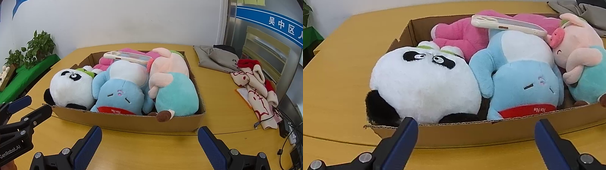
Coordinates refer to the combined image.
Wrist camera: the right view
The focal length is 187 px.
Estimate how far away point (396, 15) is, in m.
0.777
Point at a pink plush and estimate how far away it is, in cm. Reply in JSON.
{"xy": [459, 38], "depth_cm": 43.4}
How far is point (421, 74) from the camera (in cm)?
21.9
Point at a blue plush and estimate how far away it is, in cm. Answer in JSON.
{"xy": [523, 81], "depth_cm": 25.6}
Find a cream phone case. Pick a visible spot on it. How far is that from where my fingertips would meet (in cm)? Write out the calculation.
Where the fingertips would meet: pixel (475, 116), depth ≈ 13.1 cm
Cream phone case: pixel (508, 24), depth ≈ 32.7 cm
Forward = object depth - fingertip depth = 32.7 - 13.1 = 19.6 cm
Right of the fingertips ≈ 6.0 cm
Down from the fingertips ≈ -11.3 cm
Straight-line distance = √(forward² + right² + down²) = √(19.6² + 6.0² + (-11.3)²) = 23.4 cm
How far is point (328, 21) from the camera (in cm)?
84.5
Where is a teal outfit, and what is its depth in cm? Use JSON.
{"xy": [587, 65], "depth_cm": 25.8}
